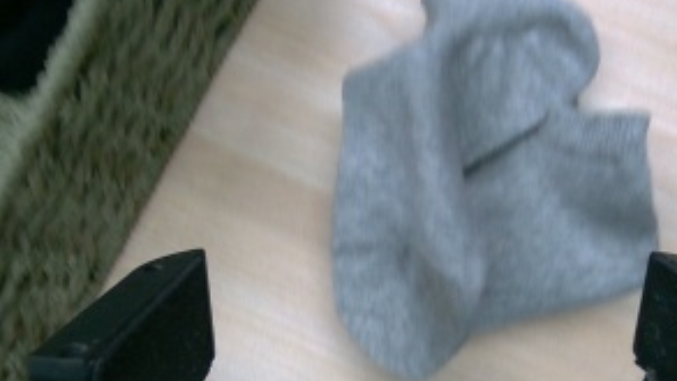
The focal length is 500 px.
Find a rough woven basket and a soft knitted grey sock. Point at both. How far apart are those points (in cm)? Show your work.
Rough woven basket: pixel (63, 183), depth ≈ 13.9 cm
Soft knitted grey sock: pixel (490, 208), depth ≈ 17.4 cm
Difference across the image ≈ 12.7 cm
Depth difference = 17.4 − 13.9 = 3.5 cm
Distance = √(difference across the image² + depth difference²) = √(12.7² + 3.5²) = 13.2 cm
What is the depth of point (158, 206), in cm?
19.0
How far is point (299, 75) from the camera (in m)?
0.189
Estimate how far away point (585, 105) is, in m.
0.182
